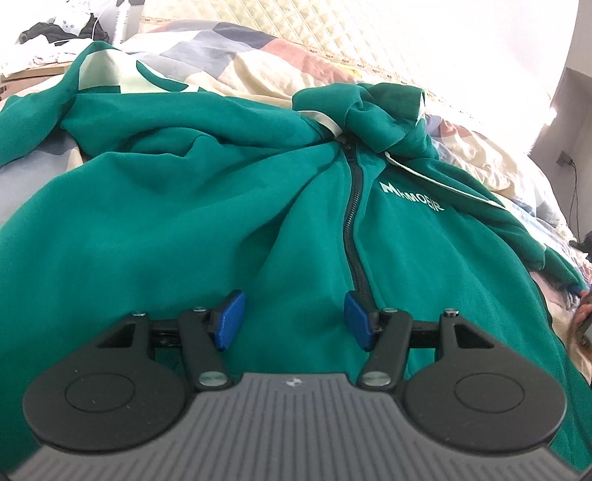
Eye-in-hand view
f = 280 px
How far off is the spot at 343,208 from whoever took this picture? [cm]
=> 28.0
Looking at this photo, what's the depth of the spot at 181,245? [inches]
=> 6.4
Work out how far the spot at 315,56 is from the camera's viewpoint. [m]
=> 0.635
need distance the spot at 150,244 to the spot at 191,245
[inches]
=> 1.1
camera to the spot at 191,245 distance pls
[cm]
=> 16.9
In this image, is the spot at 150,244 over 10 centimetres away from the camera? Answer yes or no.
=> Yes.
